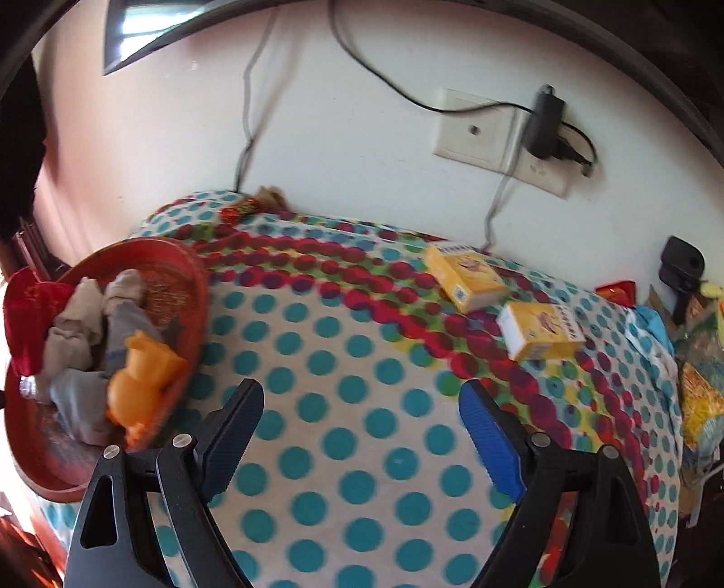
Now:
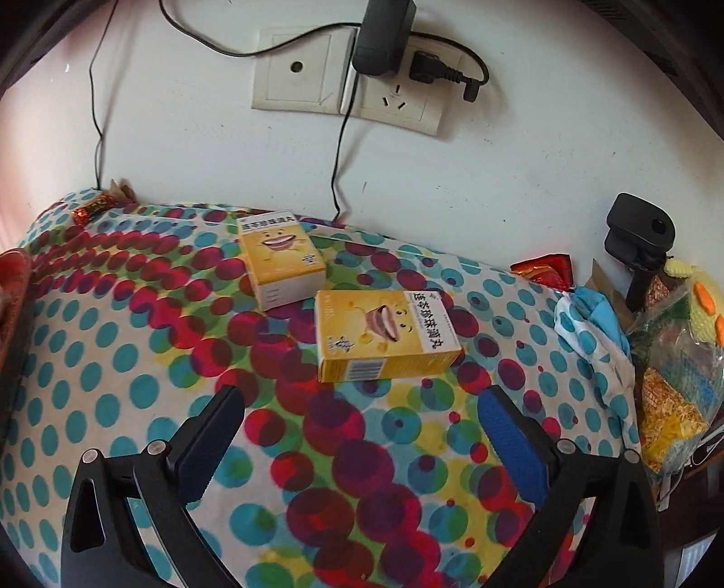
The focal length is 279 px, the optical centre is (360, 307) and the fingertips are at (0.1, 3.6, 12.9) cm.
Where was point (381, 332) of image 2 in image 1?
[547, 328]
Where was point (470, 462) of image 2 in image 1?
[590, 410]
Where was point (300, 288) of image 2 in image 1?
[489, 299]
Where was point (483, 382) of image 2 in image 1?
[590, 364]
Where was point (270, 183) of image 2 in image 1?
[438, 214]
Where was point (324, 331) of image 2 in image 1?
[522, 326]
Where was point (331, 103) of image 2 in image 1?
[497, 163]
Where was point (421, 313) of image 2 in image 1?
[563, 318]
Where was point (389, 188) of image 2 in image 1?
[524, 229]
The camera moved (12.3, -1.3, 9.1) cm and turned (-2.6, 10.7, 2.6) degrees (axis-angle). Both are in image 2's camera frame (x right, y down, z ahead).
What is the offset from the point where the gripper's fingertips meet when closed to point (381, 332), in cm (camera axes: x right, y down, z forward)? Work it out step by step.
Same point in image 1: (547, 328)
Lens distortion: too large to triangulate
Estimated depth ≈ 16.2 cm
Right of the camera = (x - centre x) · depth / focal length = (381 - 360) · 16.2 / 279 = 1.2 cm
Down from the camera = (y - centre y) · depth / focal length = (332 - 307) · 16.2 / 279 = 1.5 cm
Offset = (right, down, depth) - fingertips = (1.2, 1.5, 16.2) - (0.1, 3.6, 12.9) = (1.1, -2.1, 3.3) cm
Between the fingers? no
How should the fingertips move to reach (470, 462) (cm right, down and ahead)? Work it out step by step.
Same point in image 1: (590, 410)
Lens distortion: too large to triangulate
Estimated depth ≈ 14.3 cm
Right of the camera ≈ 6.8 cm
Down from the camera ≈ 9.5 cm
Offset = (right, down, depth) - fingertips = (6.8, 9.5, 14.3) - (0.1, 3.6, 12.9) = (6.7, 5.9, 1.4) cm
Between the fingers? no
